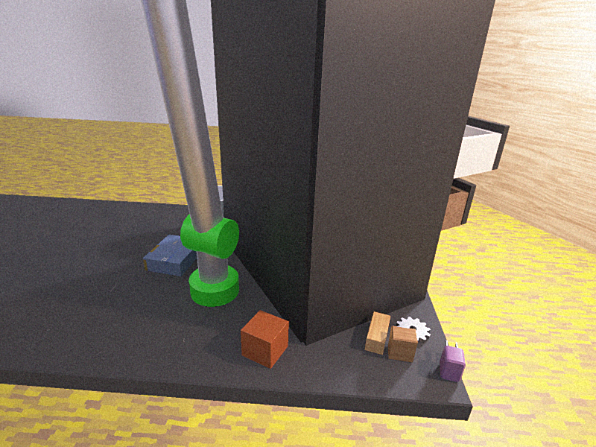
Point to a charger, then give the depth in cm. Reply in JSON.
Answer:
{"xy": [452, 363], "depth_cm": 46.6}

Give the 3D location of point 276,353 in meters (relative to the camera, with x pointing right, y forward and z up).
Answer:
(-0.029, 0.491, -0.169)

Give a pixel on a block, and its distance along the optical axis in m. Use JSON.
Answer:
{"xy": [402, 343], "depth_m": 0.493}

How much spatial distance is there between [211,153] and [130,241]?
0.372 meters

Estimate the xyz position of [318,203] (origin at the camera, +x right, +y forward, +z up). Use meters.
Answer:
(0.023, 0.429, 0.022)

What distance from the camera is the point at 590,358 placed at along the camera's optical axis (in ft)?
5.263

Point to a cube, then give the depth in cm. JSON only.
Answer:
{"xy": [264, 338], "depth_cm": 47.3}

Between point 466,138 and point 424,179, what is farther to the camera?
point 466,138

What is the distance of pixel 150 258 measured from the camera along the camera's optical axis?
2.157ft

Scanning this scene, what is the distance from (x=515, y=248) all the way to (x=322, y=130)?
2.457 m

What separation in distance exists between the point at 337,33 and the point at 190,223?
330 mm

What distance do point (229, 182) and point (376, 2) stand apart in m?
0.397

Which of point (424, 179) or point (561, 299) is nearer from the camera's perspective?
point (424, 179)

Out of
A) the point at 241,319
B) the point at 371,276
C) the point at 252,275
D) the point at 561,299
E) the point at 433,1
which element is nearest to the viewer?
the point at 433,1

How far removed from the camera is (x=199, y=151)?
1.556 ft

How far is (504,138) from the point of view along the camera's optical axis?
0.590 m

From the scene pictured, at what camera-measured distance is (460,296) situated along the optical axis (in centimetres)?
195.8

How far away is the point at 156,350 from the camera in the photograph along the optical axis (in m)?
0.509

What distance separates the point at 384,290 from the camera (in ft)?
1.842

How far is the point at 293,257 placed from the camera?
497 millimetres
